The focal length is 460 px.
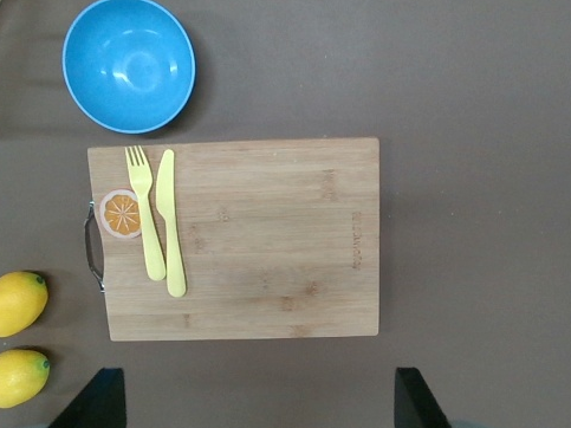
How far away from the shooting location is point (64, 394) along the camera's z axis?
0.597 meters

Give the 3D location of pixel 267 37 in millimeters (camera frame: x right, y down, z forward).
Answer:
(-19, -194, 498)

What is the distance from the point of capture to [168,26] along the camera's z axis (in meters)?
0.461

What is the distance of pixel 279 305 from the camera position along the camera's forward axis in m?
0.550

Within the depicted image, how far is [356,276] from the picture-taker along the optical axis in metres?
0.539

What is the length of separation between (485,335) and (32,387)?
552 millimetres

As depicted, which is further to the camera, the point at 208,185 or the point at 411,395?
the point at 208,185

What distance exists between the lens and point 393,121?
1.685 feet

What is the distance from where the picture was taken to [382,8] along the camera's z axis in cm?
48.9

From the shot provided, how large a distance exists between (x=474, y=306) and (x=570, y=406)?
19.0cm

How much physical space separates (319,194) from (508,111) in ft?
0.761

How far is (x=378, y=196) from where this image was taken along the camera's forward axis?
518 mm

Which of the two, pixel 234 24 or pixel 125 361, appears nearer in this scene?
pixel 234 24

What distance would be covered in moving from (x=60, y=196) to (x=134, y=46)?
0.648 feet

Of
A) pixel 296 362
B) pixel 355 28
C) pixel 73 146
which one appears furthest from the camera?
pixel 296 362

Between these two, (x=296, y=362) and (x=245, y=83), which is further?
(x=296, y=362)

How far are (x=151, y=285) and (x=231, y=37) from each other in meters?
0.301

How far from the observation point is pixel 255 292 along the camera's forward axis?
1.796ft

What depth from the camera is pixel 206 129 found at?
521 mm

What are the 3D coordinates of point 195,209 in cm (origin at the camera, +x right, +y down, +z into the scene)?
(-10.3, -0.5, 52.8)

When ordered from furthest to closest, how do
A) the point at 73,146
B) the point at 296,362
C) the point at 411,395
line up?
the point at 296,362, the point at 73,146, the point at 411,395

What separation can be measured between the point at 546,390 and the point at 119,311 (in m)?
0.543

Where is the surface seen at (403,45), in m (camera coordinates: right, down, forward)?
(0.130, -0.185, 0.496)
